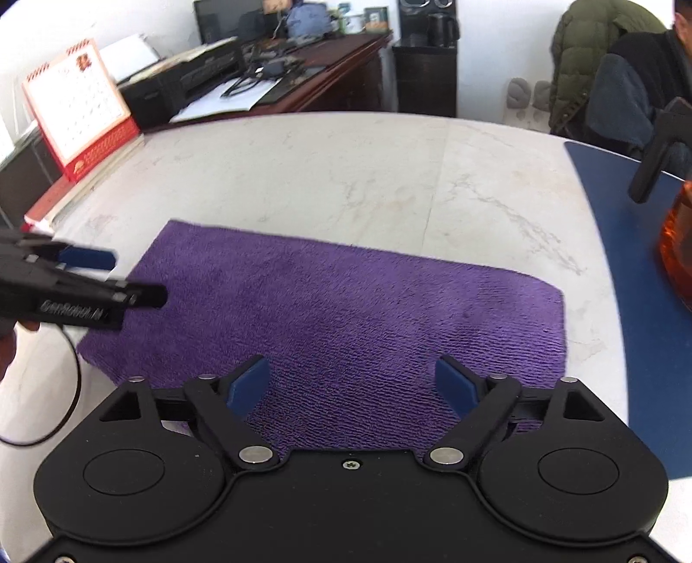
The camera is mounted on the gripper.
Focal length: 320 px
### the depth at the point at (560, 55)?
The point at (560, 55) appears at a camera distance of 70.8 centimeters.

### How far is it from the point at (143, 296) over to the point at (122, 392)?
The point at (122, 392) lies at a distance from the point at (143, 296) of about 12.0 centimeters.

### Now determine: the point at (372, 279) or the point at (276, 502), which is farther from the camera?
Ranking the point at (372, 279) and the point at (276, 502) by depth, the farther comes out as the point at (372, 279).

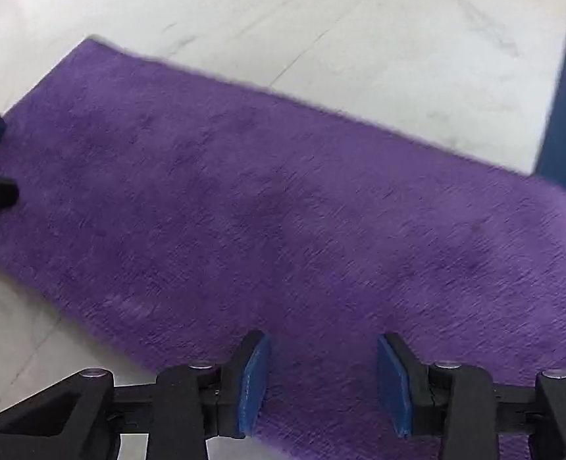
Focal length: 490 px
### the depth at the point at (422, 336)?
The point at (422, 336) appears at a camera distance of 17.4 centimeters.

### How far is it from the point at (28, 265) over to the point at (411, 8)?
The point at (411, 8) lies at a distance from the point at (28, 265) of about 30.5 centimeters.

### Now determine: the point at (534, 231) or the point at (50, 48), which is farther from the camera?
Ranking the point at (534, 231) and the point at (50, 48) by depth, the farther comes out as the point at (50, 48).

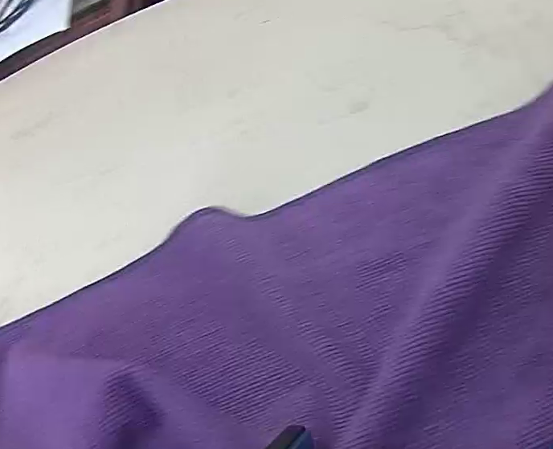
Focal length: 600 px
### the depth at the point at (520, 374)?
The point at (520, 374) appears at a camera distance of 18.4 centimeters.

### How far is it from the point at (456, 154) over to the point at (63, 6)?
The point at (63, 6) lies at a distance from the point at (456, 154) of about 57.1 centimeters.

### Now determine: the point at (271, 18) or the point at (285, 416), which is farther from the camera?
Ranking the point at (271, 18) and the point at (285, 416) by depth, the farther comes out as the point at (271, 18).

